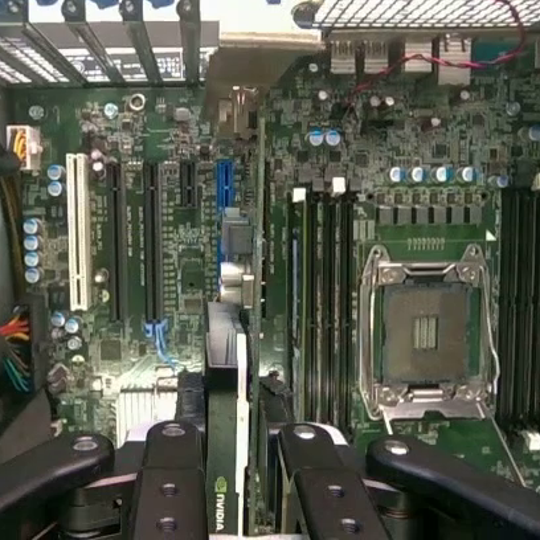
If the CPU socket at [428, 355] were pushed sideways toward the image's middle, would it go left or right?
(A) right (B) left
Answer:
(B) left
Suppose you trimmed away the left half of the picture. Would most of the CPU socket remain?
(A) yes (B) no
Answer:
(A) yes
